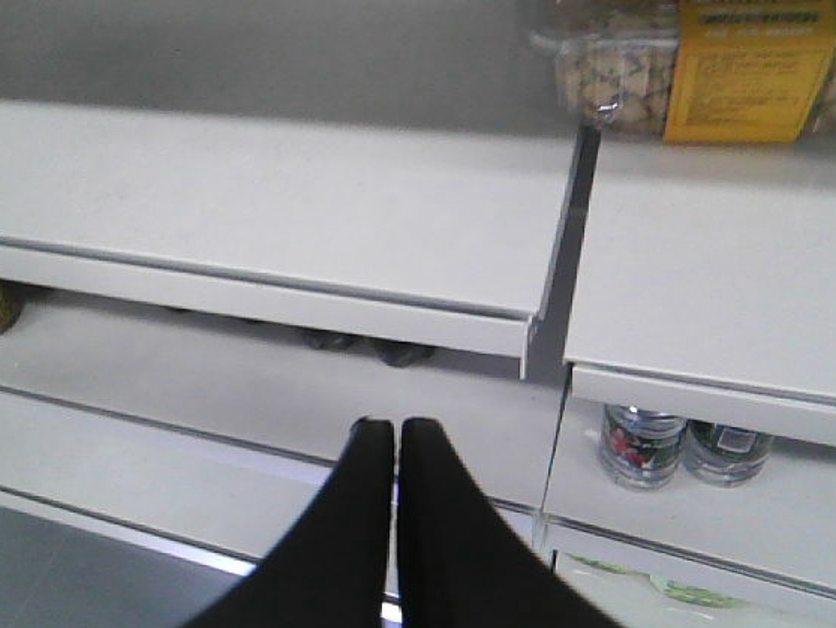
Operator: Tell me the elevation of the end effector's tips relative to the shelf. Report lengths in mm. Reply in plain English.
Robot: The tips are 217 mm up.
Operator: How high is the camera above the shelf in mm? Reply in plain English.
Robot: It's 328 mm up.
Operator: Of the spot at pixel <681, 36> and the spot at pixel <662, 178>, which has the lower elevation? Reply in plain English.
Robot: The spot at pixel <662, 178> is lower.
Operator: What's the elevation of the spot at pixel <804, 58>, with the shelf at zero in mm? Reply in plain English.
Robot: It's 76 mm up.
